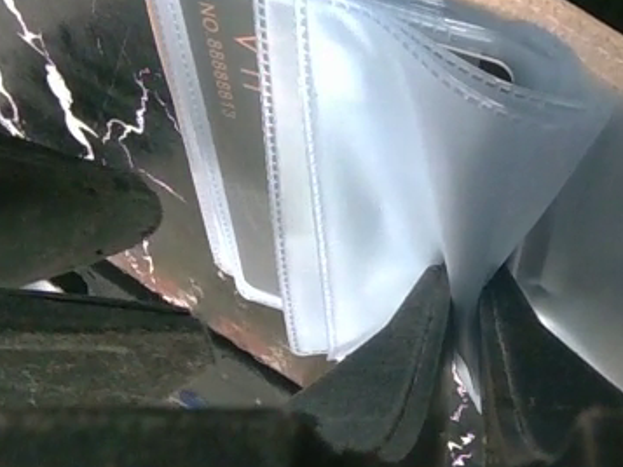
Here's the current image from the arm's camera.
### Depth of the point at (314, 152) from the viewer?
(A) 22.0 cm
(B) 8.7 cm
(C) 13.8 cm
(C)

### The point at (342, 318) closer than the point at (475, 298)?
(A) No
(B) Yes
(A)

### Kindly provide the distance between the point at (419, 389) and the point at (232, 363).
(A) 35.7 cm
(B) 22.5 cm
(B)

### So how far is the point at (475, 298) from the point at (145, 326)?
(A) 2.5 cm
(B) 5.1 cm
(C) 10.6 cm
(B)

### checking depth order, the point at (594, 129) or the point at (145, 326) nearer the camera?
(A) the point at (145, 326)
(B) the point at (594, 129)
(B)

